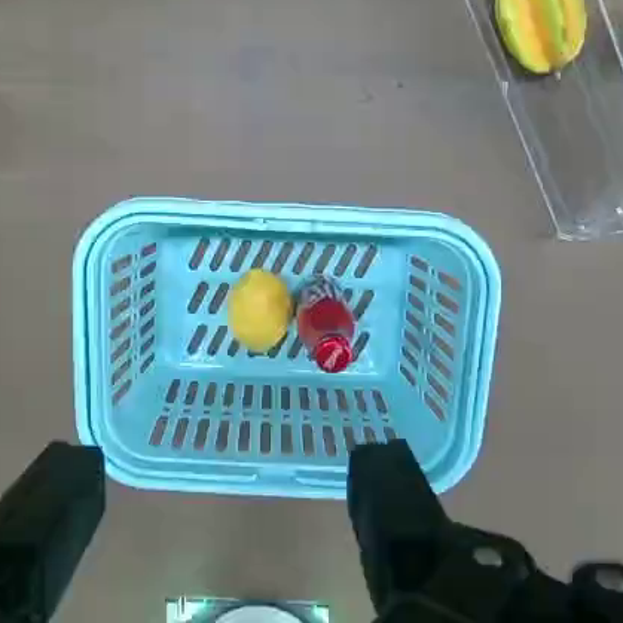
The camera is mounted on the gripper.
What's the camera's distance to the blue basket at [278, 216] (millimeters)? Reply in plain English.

The distance from the camera to the blue basket at [278, 216] is 424 mm.

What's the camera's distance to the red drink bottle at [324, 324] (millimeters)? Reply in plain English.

The distance from the camera to the red drink bottle at [324, 324] is 463 mm.

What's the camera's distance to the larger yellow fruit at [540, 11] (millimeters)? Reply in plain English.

The distance from the camera to the larger yellow fruit at [540, 11] is 499 mm.

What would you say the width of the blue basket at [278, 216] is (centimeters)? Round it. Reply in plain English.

From the image, the width of the blue basket at [278, 216] is estimated at 32 cm.

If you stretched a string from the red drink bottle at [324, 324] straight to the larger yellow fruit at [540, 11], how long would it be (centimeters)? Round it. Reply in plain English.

The distance from the red drink bottle at [324, 324] to the larger yellow fruit at [540, 11] is 33 cm.

